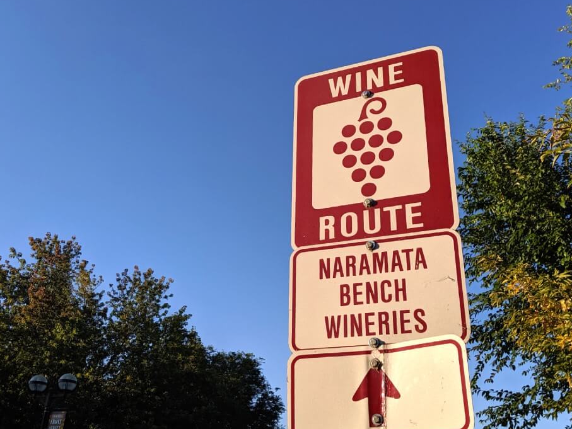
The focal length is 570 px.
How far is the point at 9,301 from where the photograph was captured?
31.8m

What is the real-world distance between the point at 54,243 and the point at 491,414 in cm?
2845

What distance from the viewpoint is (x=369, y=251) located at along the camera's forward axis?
2468 millimetres

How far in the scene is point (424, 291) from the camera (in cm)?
229

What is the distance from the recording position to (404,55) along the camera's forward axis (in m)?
2.96

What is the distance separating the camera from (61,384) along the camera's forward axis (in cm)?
1524

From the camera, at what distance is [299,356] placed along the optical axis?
7.72ft

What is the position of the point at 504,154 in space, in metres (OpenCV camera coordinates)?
(5.98, -1.64, 15.76)

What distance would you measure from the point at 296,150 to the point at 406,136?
579 millimetres

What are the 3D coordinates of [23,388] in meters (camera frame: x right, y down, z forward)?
(-11.31, 7.53, 23.83)

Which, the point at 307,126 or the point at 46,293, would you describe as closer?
the point at 307,126

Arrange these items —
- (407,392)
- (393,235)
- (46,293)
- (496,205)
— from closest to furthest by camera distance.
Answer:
(407,392) → (393,235) → (496,205) → (46,293)

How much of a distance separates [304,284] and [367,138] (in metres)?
0.78

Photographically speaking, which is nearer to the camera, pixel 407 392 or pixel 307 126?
pixel 407 392

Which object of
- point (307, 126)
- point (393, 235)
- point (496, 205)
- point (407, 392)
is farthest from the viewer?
point (496, 205)

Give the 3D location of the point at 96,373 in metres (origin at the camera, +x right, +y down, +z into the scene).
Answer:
(-9.30, 7.84, 27.32)

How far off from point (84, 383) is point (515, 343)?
19.1 m

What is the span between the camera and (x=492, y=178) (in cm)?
1539

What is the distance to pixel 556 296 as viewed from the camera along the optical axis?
11.2 m

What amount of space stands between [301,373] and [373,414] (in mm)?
343

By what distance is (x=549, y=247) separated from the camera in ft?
48.6

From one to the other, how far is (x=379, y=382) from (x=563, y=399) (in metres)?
12.3

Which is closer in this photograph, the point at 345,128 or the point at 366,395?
the point at 366,395
